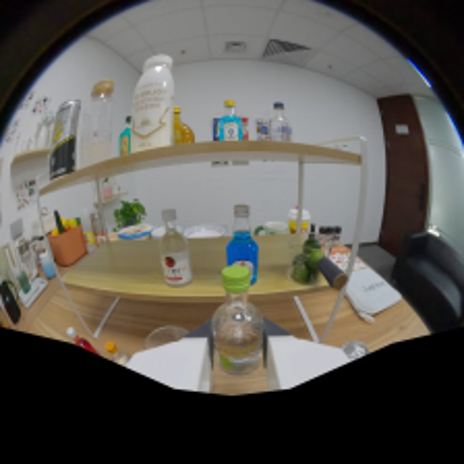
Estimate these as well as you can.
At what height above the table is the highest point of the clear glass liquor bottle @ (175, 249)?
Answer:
Around 25.4 cm.
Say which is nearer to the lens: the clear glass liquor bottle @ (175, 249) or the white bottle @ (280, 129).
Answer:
The clear glass liquor bottle.
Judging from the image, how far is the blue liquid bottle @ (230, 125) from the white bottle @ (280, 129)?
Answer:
Around 7.8 cm.
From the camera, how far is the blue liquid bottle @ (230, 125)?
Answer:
Around 24.7 cm.
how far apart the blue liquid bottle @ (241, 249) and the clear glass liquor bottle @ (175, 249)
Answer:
Around 7.8 cm.
